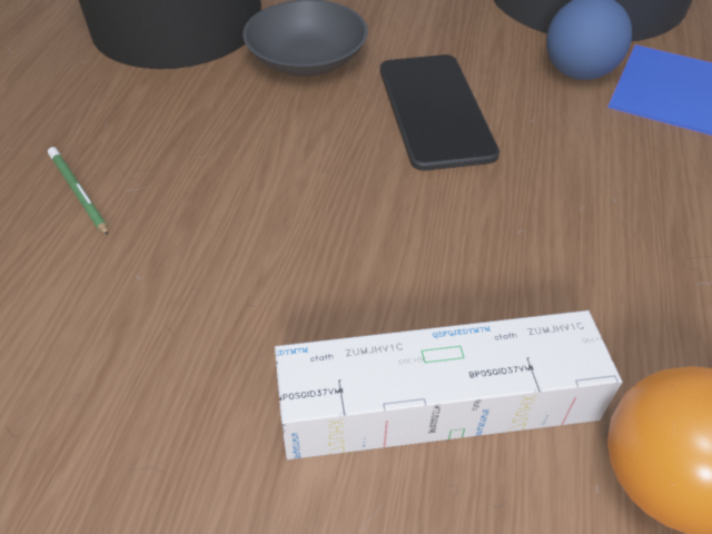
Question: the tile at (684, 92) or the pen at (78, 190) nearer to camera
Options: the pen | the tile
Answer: the pen

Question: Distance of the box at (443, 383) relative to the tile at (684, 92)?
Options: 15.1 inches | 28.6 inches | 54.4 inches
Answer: 15.1 inches

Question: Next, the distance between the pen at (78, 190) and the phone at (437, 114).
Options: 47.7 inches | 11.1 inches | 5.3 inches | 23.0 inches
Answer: 11.1 inches

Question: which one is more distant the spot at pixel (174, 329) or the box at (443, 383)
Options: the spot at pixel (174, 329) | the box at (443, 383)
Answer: the spot at pixel (174, 329)

